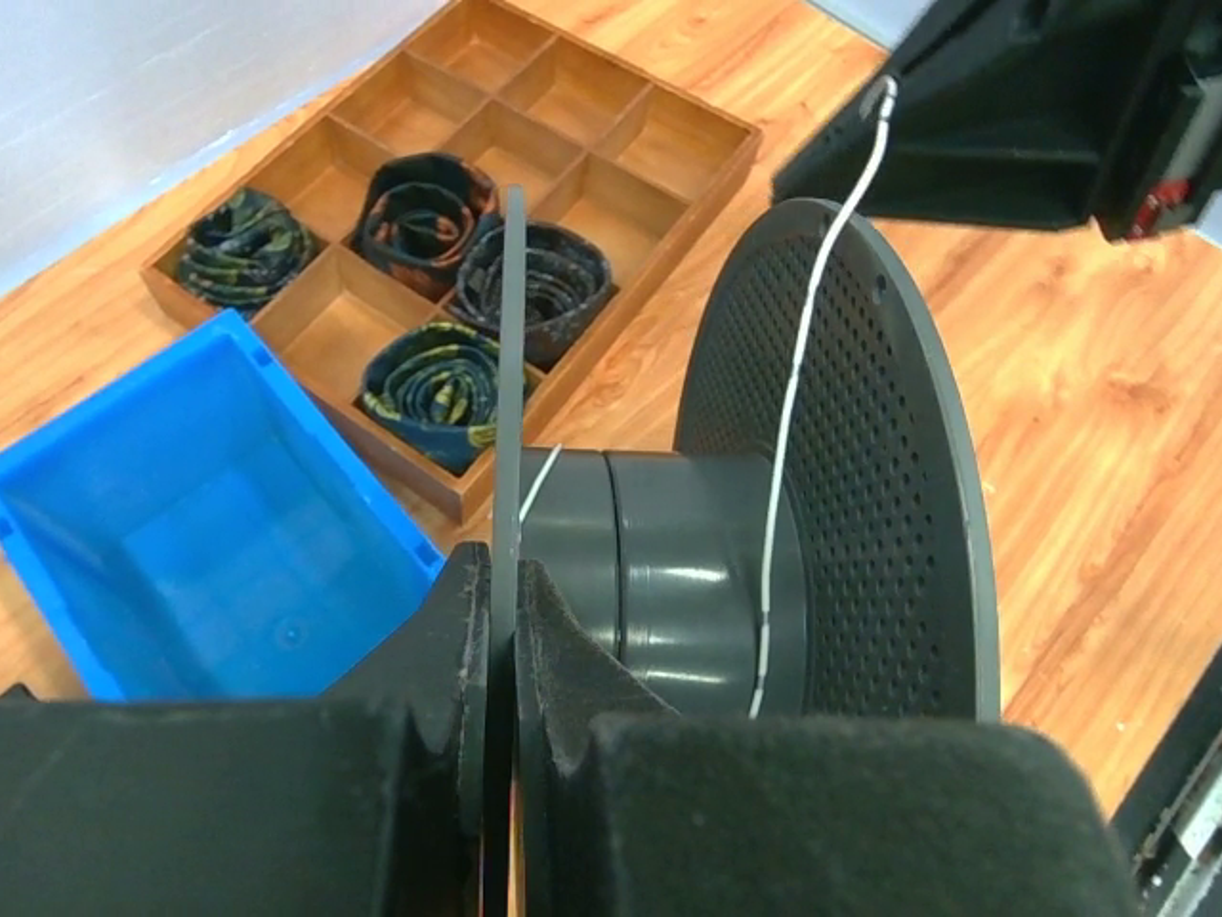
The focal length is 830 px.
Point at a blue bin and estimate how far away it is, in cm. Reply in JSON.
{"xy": [220, 554], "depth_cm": 48.4}
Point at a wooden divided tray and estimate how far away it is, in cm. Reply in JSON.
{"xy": [495, 90], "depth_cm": 59.0}
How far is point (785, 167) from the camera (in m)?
0.24
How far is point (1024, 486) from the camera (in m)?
0.51
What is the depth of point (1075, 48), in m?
0.18
